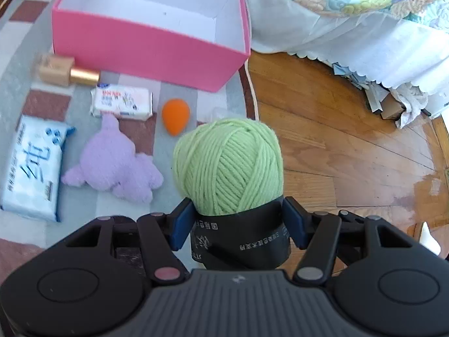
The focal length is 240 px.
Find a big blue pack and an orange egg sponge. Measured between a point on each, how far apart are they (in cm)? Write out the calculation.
Big blue pack: at (35, 170), depth ≈ 20.6 cm
Orange egg sponge: at (175, 120), depth ≈ 32.5 cm
Offset across the image ≈ 16.0 cm
Depth offset = 32.5 − 20.6 = 11.9 cm
Total distance = √(offset across the image² + depth offset²) = √(16.0² + 11.9²) = 19.9 cm
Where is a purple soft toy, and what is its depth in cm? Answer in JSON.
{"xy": [115, 167], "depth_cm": 24.8}
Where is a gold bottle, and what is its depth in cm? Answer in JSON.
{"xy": [67, 74], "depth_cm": 26.0}
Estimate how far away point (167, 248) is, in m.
0.07
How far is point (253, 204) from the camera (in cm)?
13.3
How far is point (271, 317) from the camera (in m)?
0.05
